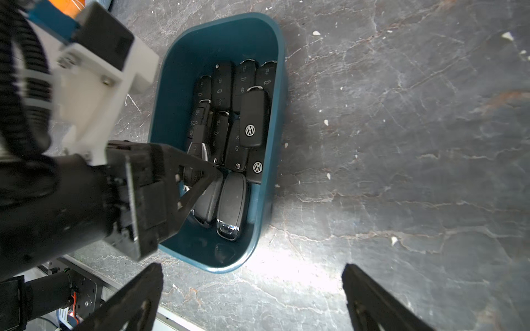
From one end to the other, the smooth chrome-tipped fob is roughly 0.079 m.
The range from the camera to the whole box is 0.225 m.
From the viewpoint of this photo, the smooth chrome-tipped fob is 0.233 m away.
